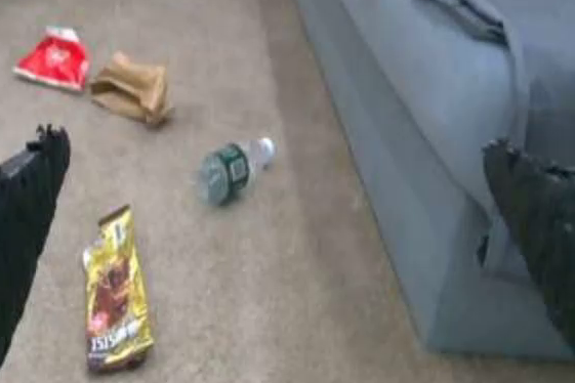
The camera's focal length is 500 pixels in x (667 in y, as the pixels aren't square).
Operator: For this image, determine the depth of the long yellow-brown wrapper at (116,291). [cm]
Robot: Somewhere near 63.6 centimeters.
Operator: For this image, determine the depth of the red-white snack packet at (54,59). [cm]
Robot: Somewhere near 105.3 centimeters.
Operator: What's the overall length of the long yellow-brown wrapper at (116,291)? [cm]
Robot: Around 19.9 centimeters long.
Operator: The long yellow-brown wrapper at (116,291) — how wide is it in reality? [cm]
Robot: 7.7 centimeters, roughly.
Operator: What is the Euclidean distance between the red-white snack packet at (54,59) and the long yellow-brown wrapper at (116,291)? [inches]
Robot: Straight line: 21.7 inches.
